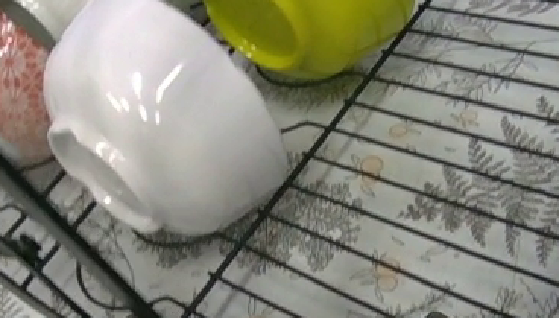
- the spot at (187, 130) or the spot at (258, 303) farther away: the spot at (258, 303)
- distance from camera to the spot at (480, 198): 28.6 cm
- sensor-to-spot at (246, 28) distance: 32.5 cm
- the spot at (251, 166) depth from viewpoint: 25.8 cm
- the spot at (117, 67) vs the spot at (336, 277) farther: the spot at (336, 277)
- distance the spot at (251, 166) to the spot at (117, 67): 6.1 cm
